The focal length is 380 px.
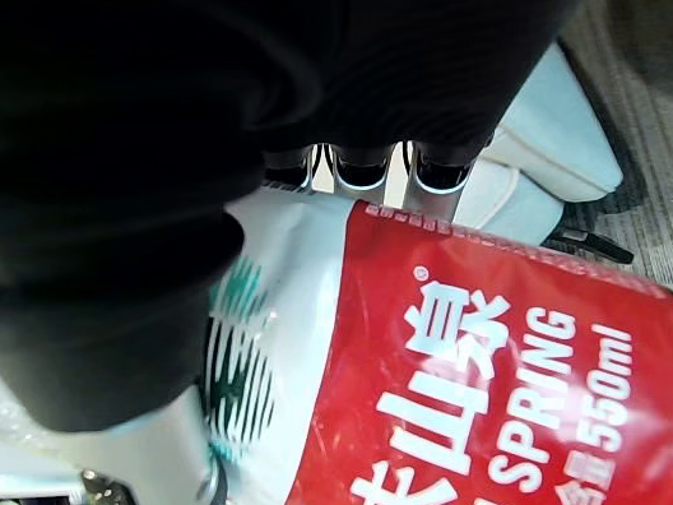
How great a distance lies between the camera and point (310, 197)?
0.10 metres

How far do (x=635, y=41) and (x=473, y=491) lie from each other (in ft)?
2.71

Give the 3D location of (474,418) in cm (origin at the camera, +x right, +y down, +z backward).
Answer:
(2.7, 3.3, -7.4)

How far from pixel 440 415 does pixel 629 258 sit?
2.126 ft

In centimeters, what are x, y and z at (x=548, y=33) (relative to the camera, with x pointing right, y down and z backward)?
(3.4, -3.4, -6.4)

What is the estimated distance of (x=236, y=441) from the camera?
8.0 cm

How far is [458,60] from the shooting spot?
0.209 feet

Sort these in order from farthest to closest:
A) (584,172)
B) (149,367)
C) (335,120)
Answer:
(584,172)
(335,120)
(149,367)

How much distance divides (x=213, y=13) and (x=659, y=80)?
2.587 feet

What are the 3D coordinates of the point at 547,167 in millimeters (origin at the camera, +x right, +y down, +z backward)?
(245, -97, -459)

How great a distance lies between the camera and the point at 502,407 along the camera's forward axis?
0.07 m

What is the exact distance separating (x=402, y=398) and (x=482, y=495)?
0.94 inches

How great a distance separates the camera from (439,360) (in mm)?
77

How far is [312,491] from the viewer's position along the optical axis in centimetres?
7.8

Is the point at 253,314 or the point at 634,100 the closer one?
the point at 253,314

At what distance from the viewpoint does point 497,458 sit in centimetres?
7.2

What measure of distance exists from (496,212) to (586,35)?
1.571 feet

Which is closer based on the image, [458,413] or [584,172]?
[458,413]

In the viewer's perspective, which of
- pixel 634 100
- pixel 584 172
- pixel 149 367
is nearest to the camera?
pixel 149 367

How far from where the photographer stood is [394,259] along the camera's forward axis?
0.285 feet

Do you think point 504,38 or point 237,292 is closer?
point 504,38

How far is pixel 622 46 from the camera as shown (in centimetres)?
66.0
